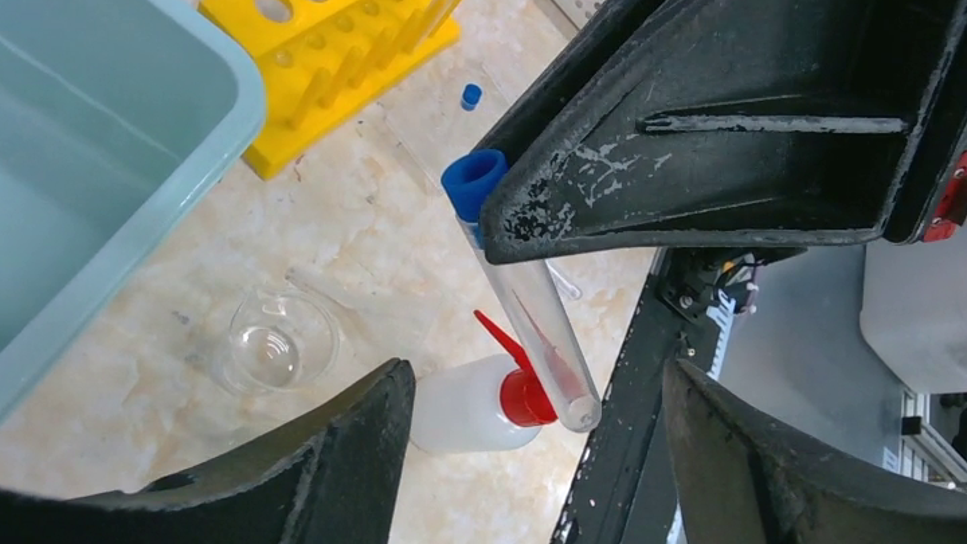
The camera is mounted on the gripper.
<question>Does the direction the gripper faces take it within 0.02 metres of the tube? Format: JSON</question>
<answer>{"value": false}</answer>
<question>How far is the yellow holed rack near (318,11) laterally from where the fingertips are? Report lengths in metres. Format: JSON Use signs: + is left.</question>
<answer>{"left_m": 0.13}</answer>
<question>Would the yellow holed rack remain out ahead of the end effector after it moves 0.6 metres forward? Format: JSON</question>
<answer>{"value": false}</answer>
